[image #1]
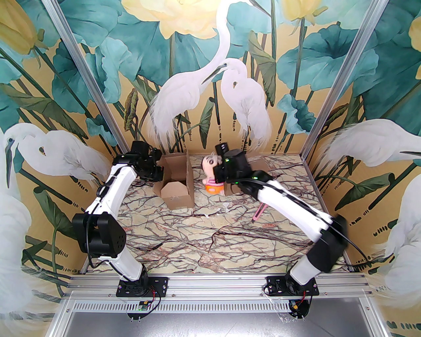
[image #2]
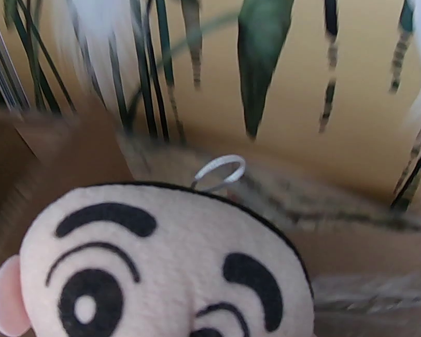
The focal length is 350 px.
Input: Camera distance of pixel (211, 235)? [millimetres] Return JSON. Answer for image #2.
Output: {"estimate_mm": 90}
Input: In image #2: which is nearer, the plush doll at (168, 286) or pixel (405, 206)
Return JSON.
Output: {"estimate": "plush doll at (168, 286)"}
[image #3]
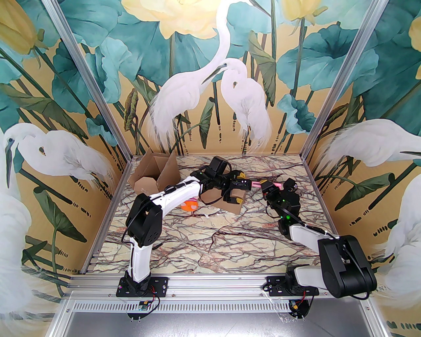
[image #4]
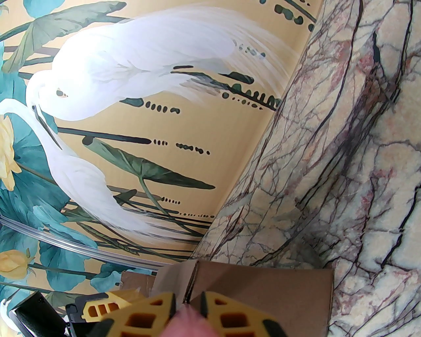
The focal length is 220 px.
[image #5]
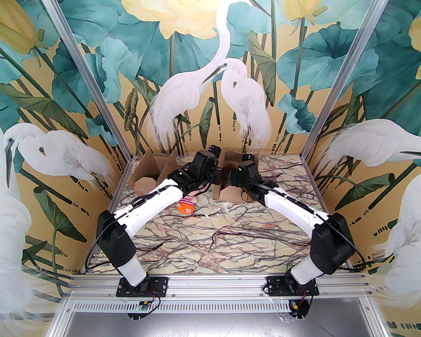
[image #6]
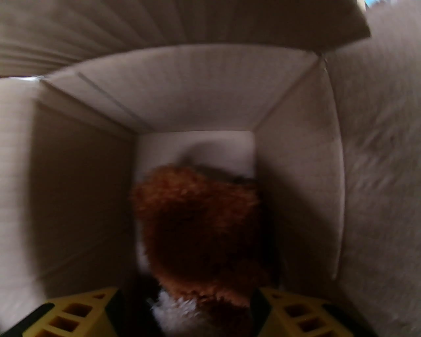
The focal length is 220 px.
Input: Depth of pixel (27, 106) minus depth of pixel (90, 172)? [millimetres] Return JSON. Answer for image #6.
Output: {"estimate_mm": -56}
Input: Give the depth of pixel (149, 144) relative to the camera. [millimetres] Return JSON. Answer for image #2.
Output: {"estimate_mm": 585}
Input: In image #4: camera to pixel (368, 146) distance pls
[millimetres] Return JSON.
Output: {"estimate_mm": 174}
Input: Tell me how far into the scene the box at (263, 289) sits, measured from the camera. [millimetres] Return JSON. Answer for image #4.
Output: {"estimate_mm": 161}
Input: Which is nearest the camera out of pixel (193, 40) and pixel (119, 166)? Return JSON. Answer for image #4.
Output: {"estimate": "pixel (193, 40)"}
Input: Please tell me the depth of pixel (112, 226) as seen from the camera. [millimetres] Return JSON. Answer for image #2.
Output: {"estimate_mm": 87}
